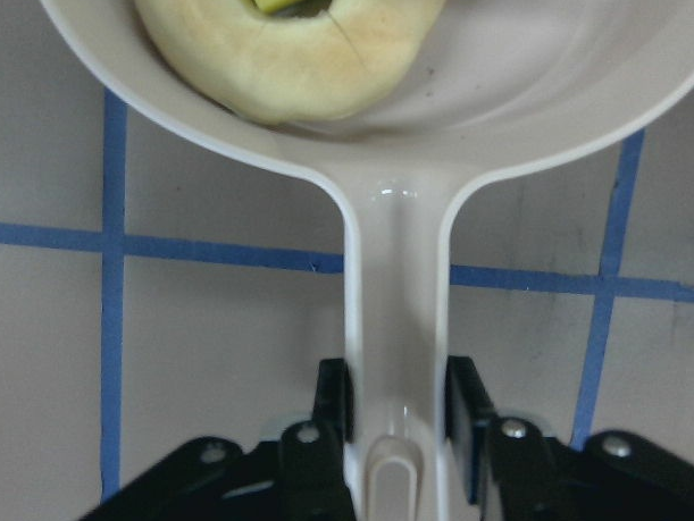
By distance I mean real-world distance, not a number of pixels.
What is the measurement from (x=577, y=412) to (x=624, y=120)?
0.175 m

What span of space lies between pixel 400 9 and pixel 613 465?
15.0 cm

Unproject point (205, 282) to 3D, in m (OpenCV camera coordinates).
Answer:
(-0.068, 0.010, 0.256)

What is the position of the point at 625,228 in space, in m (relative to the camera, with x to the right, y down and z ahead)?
(0.137, -0.016, 0.258)

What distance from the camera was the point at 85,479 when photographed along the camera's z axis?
27.2 centimetres

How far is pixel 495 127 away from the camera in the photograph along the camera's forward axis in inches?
7.67

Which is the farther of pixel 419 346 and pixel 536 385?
pixel 536 385

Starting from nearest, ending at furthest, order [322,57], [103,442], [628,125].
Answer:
[628,125], [322,57], [103,442]

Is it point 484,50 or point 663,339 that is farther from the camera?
point 663,339

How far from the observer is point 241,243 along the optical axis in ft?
0.833

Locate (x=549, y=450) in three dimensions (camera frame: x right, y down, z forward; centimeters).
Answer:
(4.0, 3.7, 10.3)

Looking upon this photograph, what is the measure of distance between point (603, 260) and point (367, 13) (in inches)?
6.63

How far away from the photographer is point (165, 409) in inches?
10.50

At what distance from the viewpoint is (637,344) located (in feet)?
0.882

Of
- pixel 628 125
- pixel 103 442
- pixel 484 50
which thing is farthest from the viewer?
pixel 103 442

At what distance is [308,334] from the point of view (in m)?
0.262

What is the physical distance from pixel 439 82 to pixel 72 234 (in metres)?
0.180

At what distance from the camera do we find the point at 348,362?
6.00 inches

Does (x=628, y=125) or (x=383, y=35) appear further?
(x=383, y=35)

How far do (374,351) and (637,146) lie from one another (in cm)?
18.0

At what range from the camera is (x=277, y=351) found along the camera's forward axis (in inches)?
10.37

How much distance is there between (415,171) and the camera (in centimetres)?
16.2
